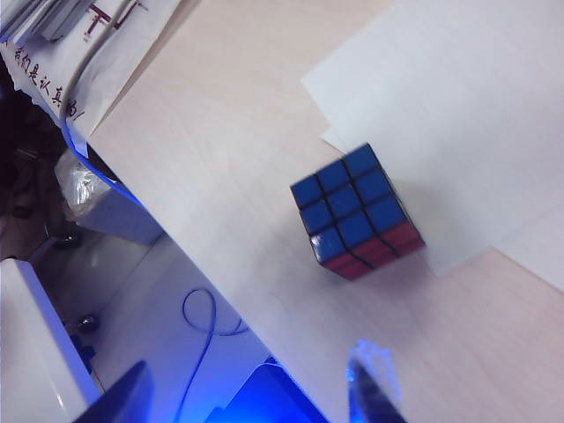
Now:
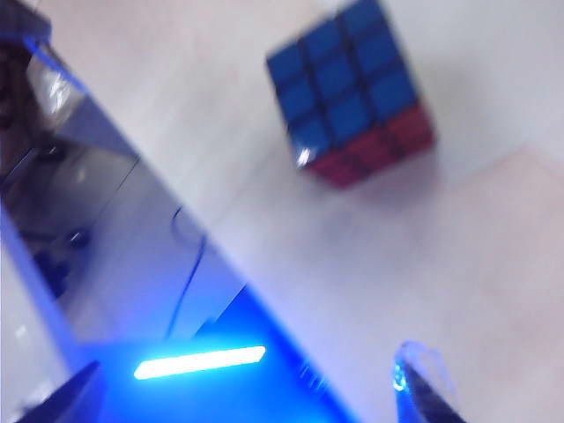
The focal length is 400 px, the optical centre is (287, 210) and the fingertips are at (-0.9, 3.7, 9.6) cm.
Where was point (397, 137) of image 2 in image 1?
[392, 242]
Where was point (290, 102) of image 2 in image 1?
[310, 217]
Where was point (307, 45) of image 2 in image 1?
[321, 178]
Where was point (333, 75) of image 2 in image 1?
[341, 201]
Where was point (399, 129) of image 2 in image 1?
[393, 237]
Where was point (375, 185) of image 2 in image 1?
[378, 277]
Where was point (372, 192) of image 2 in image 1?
[375, 283]
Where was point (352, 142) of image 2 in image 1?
[358, 246]
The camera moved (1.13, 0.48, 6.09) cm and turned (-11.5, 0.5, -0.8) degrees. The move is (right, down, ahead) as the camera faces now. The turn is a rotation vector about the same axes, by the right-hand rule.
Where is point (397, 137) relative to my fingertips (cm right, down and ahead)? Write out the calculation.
Same point in image 1: (392, 242)
Lens distortion: small
Without the rotation = (392, 242) rotated by (11.5, -0.5, 0.8) degrees = (389, 163)
Disparity in y = 163 − 137 = 26 px
Pixels from centre = 163 − 210 = -47 px
Depth = (focal length × move down − pixels from centre × move ahead) / disparity = (400 × 0.48 − (-47) × 6.09) / 26 = (192 − (-286.23)) / 26 = 478.23 / 26 = 18.4 cm
Right of the camera = (x − centre x) × depth / focal length = (397 − 287) × 18.4 / 400 = 5.1 cm
Down from the camera = (y − centre y) × depth / focal length = (137 − 210) × 18.4 / 400 = -3.4 cm
From the fingertips = (right, down, depth) − fingertips = (5.1, -3.4, 18.4) − (-0.9, 3.7, 9.6) = (6.0, -7.1, 8.8) cm
Between the fingers? no
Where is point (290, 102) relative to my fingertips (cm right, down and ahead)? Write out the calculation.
Same point in image 1: (310, 217)
Lens distortion: small
Without the rotation = (310, 217) rotated by (11.5, -0.5, 0.8) degrees = (307, 136)
Disparity in y = 136 − 102 = 34 px
Pixels from centre = 136 − 210 = -74 px
Depth = (focal length × move down − pixels from centre × move ahead) / disparity = (400 × 0.48 − (-74) × 6.09) / 34 = (192 − (-450.66)) / 34 = 642.66 / 34 = 18.9 cm
Right of the camera = (x − centre x) × depth / focal length = (290 − 287) × 18.9 / 400 = 0.1 cm
Down from the camera = (y − centre y) × depth / focal length = (102 − 210) × 18.9 / 400 = -5.1 cm
From the fingertips = (right, down, depth) − fingertips = (0.1, -5.1, 18.9) − (-0.9, 3.7, 9.6) = (1.0, -8.8, 9.3) cm
Between the fingers? no
